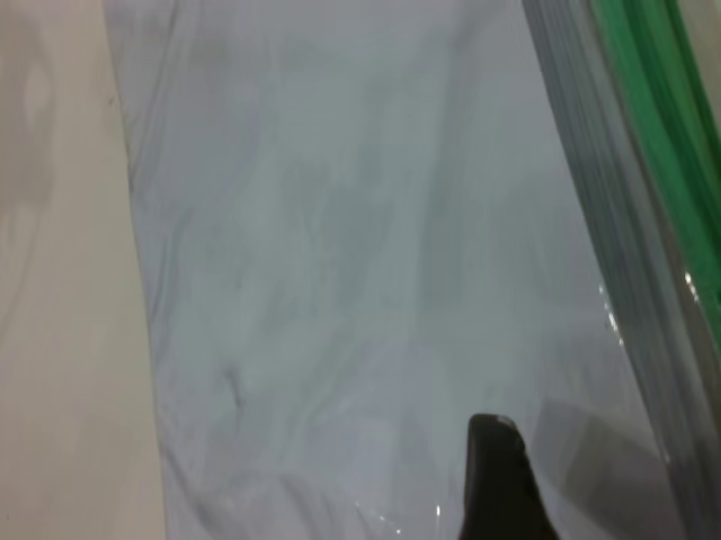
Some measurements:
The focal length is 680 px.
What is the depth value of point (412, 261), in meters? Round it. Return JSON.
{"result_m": 0.18}
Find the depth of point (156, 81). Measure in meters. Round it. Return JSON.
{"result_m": 0.29}
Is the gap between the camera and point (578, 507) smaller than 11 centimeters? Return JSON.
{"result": false}
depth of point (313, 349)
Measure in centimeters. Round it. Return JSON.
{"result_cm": 21}
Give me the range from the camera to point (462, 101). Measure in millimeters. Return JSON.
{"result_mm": 171}
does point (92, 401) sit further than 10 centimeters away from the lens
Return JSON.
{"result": true}
